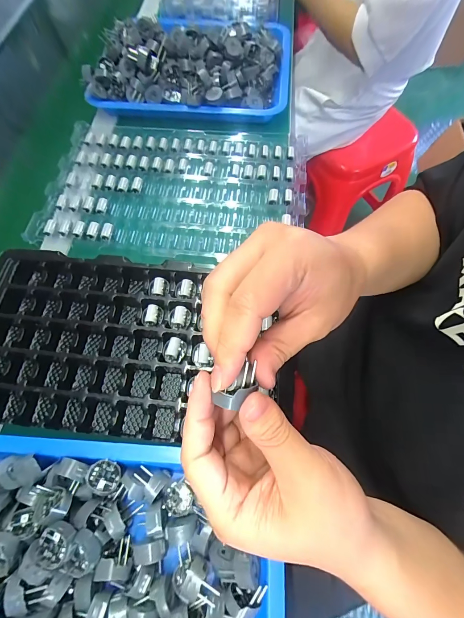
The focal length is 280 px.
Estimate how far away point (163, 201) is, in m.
0.394
